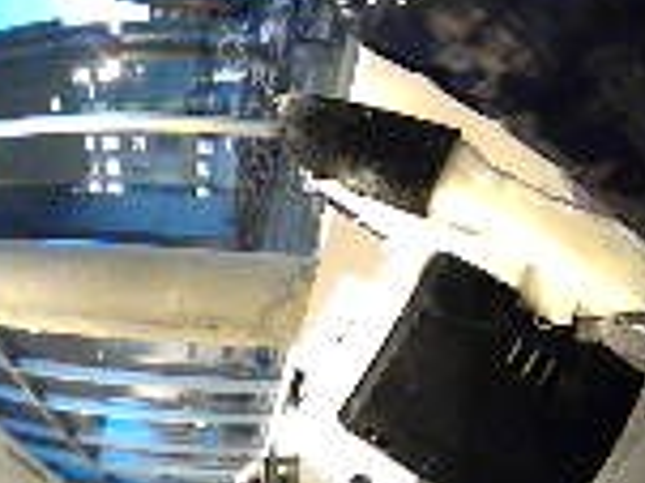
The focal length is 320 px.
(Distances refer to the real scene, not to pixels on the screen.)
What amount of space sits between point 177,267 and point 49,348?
9.277ft

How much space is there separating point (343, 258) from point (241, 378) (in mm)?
3266

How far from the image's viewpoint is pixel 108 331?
156.8 cm

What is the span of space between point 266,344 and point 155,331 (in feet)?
2.154

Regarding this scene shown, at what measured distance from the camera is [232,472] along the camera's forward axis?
14.889ft

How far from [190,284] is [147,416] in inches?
124.85

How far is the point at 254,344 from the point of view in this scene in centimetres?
183.1

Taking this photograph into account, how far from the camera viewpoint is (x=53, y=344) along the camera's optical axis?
2816 millimetres

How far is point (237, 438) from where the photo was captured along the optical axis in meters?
4.243

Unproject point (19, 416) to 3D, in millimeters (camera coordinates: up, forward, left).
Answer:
(-2643, 3180, 4655)

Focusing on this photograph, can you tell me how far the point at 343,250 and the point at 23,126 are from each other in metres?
2.145

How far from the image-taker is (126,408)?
340.3 centimetres

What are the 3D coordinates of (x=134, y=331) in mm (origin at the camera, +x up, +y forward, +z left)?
(-497, 1591, 1058)

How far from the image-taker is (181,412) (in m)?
3.587

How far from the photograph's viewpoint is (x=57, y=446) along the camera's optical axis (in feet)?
11.780

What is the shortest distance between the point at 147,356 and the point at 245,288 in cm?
237.1

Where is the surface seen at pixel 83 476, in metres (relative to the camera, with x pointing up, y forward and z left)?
(-4.372, 4.037, 4.408)

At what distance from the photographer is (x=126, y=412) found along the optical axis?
339.4 cm
